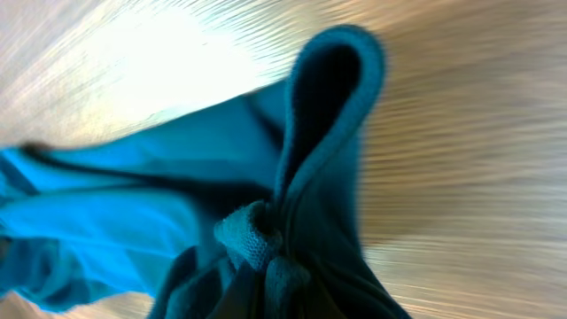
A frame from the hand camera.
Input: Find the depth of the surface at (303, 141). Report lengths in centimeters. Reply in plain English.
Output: The distance from the camera to the surface at (303, 141) comes out to 13 cm.
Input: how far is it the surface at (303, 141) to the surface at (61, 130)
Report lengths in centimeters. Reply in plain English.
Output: Going straight from the surface at (303, 141) to the surface at (61, 130) covers 26 cm.
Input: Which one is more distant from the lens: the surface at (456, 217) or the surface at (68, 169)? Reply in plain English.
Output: Of the surface at (456, 217) and the surface at (68, 169), the one sitting further away is the surface at (68, 169).
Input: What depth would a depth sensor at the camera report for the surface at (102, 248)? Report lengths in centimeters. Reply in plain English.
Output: Seen from the camera, the surface at (102, 248) lies at a depth of 29 cm.
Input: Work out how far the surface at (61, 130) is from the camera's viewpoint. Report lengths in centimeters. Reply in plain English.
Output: From the lens, the surface at (61, 130) is about 27 cm away.
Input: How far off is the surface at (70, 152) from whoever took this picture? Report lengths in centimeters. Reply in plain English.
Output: From the viewpoint of this photo, the surface at (70, 152) is 27 cm away.
